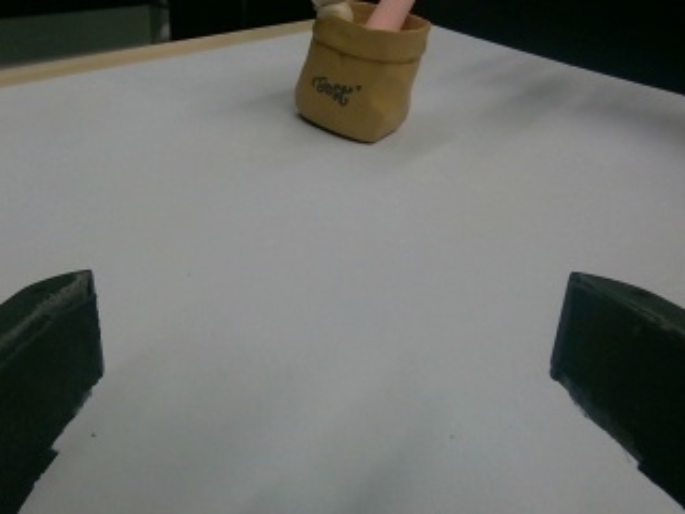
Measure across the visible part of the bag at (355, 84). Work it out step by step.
Actual size: about 7.1 cm
Opposite edges: (342, 136), (370, 30)
Size in pixels = sqrt((370 - 342)^2 + (136 - 30)^2) = 110 px
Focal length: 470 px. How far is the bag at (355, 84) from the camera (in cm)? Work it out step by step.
Depth = focal length * actual size / size in pixels = 470 * 7.1 / 110 = 30.3 cm
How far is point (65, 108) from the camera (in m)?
0.332
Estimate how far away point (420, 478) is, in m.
0.147
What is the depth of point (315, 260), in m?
0.227
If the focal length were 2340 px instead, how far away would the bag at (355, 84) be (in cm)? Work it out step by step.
Depth = focal length * actual size / size in pixels = 2340 * 7.1 / 110 = 151.0 cm
